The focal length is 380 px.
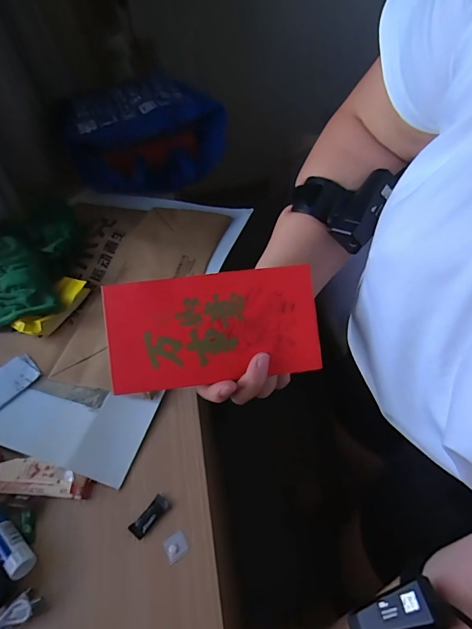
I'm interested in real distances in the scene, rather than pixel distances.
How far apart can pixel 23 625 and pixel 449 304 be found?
450 millimetres

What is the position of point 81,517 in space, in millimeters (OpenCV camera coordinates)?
(-163, 214, 401)

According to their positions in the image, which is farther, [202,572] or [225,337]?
[202,572]

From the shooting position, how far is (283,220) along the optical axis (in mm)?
366

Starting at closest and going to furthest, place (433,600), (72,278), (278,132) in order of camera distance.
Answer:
(433,600), (72,278), (278,132)

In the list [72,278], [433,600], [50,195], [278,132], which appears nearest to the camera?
[433,600]

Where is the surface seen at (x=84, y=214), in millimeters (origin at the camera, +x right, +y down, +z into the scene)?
(-276, -182, 694)

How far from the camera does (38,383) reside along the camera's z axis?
50.0cm

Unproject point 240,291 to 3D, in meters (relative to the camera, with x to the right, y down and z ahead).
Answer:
(0.004, -0.019, 0.316)

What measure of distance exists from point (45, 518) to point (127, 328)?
25.4cm

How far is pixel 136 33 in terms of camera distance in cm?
114.1

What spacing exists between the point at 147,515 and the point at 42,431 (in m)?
0.168

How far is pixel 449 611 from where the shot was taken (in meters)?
0.273

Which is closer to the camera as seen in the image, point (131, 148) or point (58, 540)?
point (58, 540)

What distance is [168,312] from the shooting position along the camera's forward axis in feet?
1.022

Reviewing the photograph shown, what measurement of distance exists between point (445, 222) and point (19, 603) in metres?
0.471

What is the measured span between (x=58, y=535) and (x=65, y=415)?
13.0 centimetres

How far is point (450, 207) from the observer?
8.52 inches

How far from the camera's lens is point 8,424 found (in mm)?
464

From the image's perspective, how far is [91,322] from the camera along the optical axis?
54.1 centimetres

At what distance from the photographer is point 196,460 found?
429 millimetres

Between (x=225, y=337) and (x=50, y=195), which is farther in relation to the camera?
(x=50, y=195)

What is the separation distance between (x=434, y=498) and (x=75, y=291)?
0.570 meters
